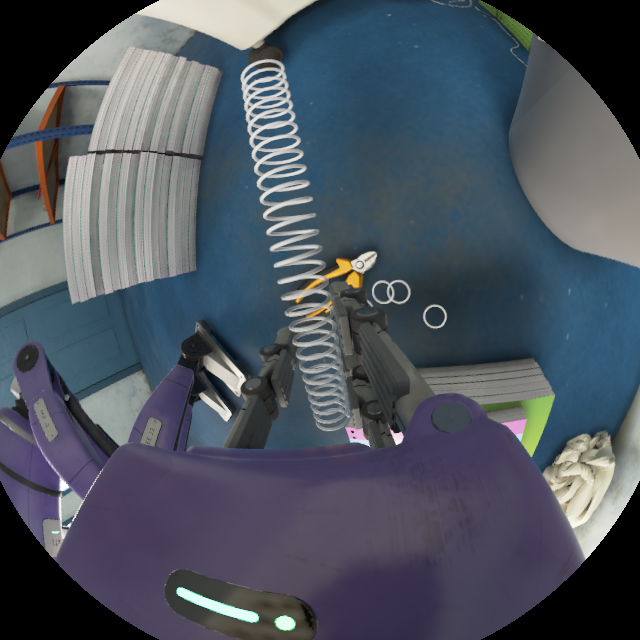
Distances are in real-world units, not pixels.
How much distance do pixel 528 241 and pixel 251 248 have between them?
1.350 feet

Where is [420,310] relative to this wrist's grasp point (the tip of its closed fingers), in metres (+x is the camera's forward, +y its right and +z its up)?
(0.100, 0.126, 0.030)

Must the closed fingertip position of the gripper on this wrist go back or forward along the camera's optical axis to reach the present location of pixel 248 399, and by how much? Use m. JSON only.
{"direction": "back", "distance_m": 0.057}

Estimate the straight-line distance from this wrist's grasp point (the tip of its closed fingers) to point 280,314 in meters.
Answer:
0.229

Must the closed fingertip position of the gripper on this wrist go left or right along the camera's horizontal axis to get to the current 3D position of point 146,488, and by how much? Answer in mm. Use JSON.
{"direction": "left", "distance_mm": 28}

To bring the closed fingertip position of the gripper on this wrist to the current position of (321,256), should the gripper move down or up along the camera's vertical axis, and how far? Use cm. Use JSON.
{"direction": "up", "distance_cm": 10.7}

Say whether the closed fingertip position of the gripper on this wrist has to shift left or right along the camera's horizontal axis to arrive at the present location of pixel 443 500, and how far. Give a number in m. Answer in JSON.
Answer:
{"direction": "right", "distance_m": 0.017}

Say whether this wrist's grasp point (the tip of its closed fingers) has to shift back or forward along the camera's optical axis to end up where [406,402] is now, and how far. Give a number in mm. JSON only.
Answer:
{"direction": "back", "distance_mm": 101}

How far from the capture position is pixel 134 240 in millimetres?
300

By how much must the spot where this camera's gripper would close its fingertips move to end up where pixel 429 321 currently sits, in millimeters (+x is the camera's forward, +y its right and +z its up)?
(98, 138, 16)

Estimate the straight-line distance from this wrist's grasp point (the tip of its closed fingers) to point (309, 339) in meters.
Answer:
0.203

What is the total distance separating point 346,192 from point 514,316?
26.2 cm

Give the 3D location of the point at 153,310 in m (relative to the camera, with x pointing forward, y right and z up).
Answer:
(0.766, -0.745, 0.043)

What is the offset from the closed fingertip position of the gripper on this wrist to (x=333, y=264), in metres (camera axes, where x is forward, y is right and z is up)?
(0.129, 0.020, 0.091)

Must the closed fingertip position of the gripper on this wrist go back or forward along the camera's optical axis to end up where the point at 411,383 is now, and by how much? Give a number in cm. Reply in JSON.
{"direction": "back", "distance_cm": 9.8}

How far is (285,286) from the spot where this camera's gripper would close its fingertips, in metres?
0.214

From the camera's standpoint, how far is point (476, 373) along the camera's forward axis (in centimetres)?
20.5

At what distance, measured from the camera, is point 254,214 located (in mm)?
328

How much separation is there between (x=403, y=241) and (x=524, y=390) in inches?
8.58

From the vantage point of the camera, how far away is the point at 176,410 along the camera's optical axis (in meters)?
0.312
